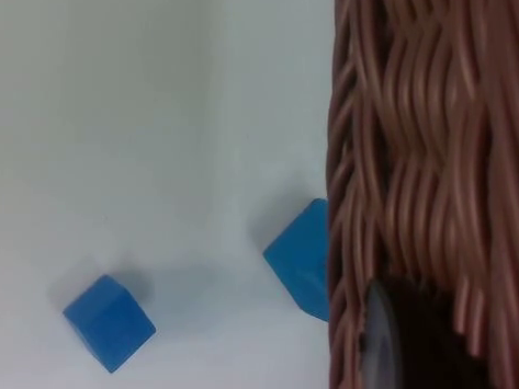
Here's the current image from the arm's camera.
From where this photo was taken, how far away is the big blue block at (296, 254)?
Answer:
38.1 centimetres
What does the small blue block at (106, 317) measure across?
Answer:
3.8 centimetres
